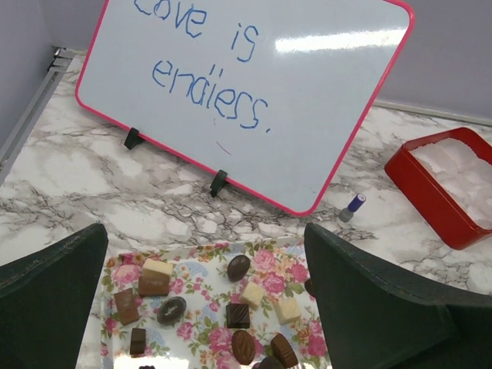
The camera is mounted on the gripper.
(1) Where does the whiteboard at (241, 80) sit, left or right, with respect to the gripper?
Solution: Right, as far as I can tell.
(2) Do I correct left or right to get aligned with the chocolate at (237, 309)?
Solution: Pretty sure it's right.
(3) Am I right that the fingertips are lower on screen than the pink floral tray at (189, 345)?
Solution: No.
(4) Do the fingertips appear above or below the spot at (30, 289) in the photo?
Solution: In the photo, the fingertips are above the spot at (30, 289).
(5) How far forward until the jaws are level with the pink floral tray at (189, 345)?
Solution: Around 2.3 centimeters forward.
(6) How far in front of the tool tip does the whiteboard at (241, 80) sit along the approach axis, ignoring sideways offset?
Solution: 33.5 centimeters in the pointing direction.
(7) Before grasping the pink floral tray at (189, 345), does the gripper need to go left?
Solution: yes
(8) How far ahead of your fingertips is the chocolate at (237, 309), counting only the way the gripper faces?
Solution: 6.0 centimeters more.
